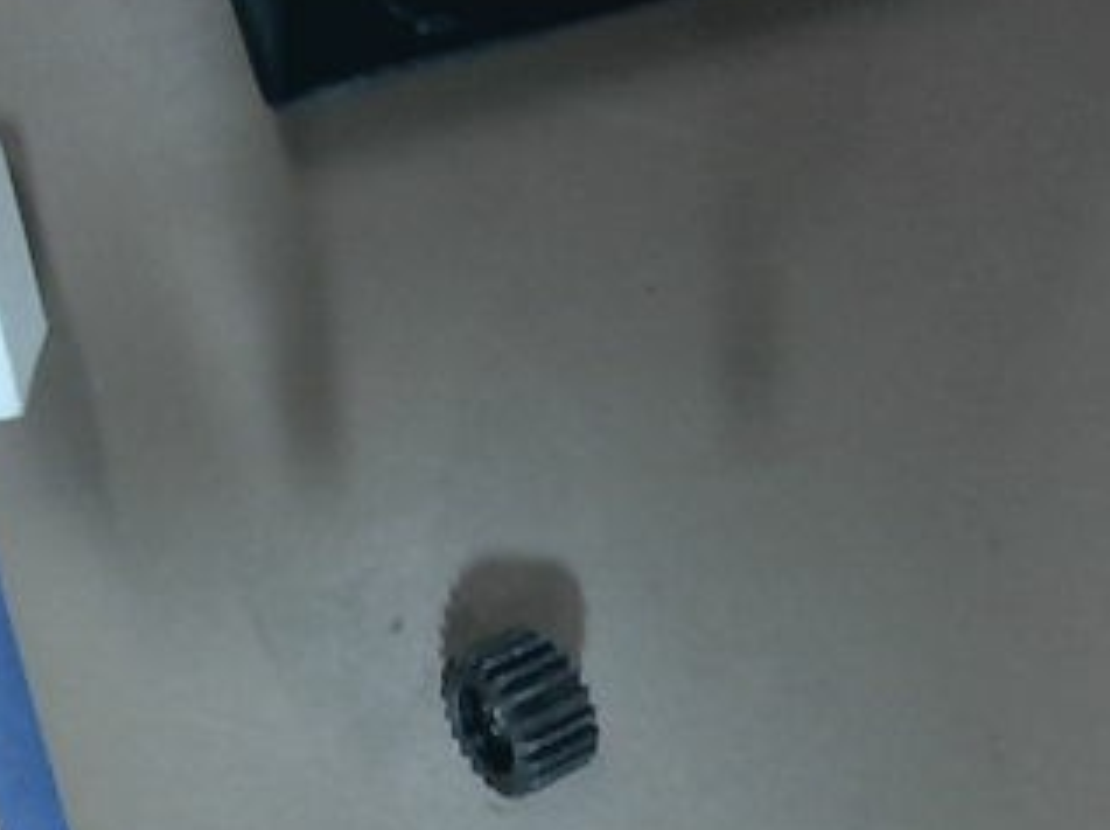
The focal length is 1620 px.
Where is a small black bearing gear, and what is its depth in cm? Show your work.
Location: (523, 719)
Endpoints: (484, 641), (553, 779)
Size in the image = sqrt((553 - 484)**2 + (779 - 641)**2) = 154 px
True size ~ 2.1 cm
Depth = focal length * true size / size in the image = 1620 * 2.1 / 154 = 22.1 cm
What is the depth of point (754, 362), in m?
0.212
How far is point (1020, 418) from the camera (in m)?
0.218
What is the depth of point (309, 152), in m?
0.197
